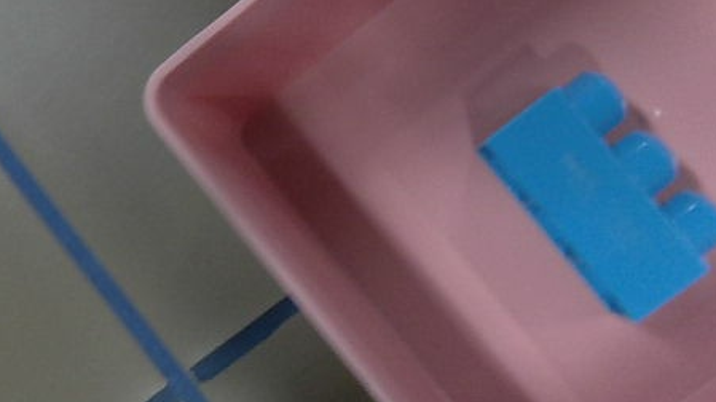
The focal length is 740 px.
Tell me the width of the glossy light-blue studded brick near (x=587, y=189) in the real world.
5.8 cm.

